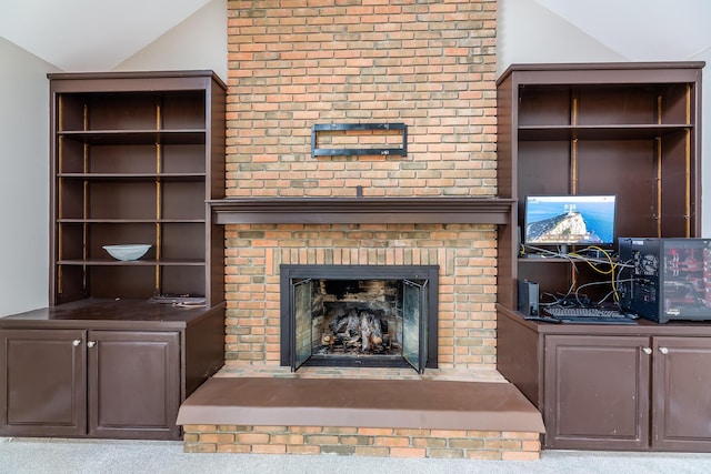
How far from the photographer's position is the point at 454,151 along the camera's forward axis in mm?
2453

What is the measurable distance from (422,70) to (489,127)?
2.13ft

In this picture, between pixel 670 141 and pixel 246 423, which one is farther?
pixel 670 141

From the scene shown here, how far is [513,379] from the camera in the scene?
7.13 ft

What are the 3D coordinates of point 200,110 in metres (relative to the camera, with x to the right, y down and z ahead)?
(-1.20, -0.98, 2.56)

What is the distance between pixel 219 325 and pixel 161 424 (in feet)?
2.19

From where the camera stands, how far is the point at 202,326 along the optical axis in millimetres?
2184

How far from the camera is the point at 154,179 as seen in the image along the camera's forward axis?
2.53 m

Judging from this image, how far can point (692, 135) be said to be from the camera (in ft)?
7.15

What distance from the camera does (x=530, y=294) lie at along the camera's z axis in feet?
6.78

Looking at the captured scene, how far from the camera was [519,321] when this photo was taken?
6.84 ft

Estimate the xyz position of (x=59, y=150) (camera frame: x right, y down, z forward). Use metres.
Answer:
(-2.11, -0.62, 2.36)

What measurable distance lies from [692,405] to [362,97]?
278 cm

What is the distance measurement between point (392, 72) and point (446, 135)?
2.03ft

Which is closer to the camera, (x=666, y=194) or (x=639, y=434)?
(x=639, y=434)

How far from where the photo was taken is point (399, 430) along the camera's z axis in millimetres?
1882

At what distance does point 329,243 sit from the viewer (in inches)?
98.0

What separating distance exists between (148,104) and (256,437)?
8.28 feet

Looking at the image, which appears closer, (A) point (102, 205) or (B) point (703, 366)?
(B) point (703, 366)

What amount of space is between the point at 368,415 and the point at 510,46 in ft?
9.08

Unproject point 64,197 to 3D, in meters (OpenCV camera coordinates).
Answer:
(-2.12, -0.29, 2.41)
